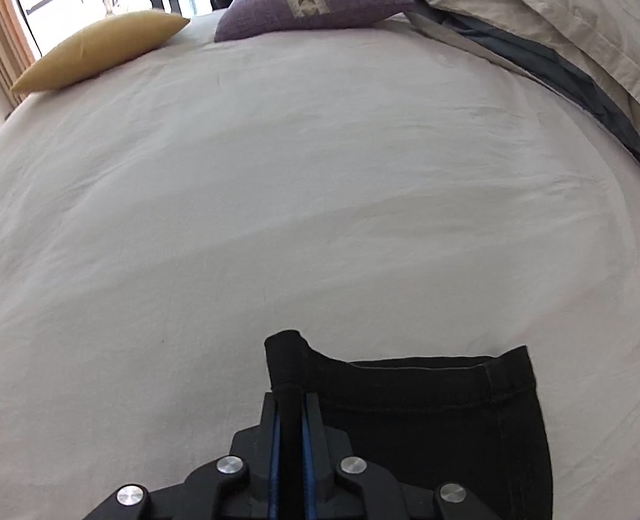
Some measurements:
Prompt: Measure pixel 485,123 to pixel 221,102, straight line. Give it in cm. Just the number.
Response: 31.1

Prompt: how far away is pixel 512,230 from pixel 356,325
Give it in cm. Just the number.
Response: 15.9

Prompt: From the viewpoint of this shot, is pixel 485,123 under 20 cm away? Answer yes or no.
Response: No.

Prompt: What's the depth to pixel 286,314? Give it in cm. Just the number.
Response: 18.0

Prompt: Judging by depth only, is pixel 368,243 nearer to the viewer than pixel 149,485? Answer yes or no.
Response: No.

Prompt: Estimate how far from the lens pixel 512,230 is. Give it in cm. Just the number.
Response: 23.2

